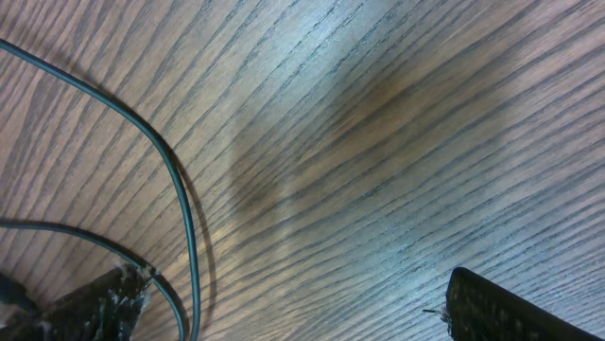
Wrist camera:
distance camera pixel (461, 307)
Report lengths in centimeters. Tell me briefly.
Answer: From where the picture was taken, pixel (461, 307) is about 8.8cm away.
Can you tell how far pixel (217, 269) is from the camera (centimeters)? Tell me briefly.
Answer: Pixel (217, 269) sits 17.4cm from the camera.
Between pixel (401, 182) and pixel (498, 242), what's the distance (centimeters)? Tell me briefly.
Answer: Measured point to point, pixel (401, 182) and pixel (498, 242) are 5.1cm apart.
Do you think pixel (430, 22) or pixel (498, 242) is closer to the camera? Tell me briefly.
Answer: Measured from the camera, the closer of pixel (430, 22) and pixel (498, 242) is pixel (430, 22).
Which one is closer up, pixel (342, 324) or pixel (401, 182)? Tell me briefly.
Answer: Between pixel (342, 324) and pixel (401, 182), the one that comes first in depth is pixel (401, 182).
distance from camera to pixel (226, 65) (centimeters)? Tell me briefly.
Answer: Pixel (226, 65) lies at roughly 13.7cm from the camera.
